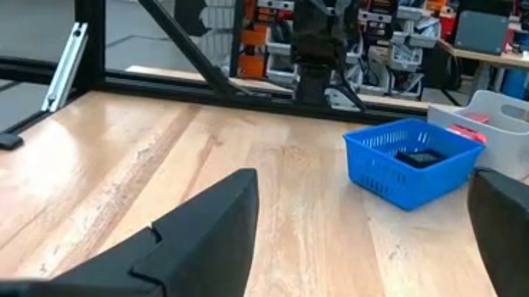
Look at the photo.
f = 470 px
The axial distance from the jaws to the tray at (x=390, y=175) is 35.1cm.
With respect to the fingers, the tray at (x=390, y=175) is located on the right.
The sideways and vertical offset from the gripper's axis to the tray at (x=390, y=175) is 6.8cm right and 19.2cm down.
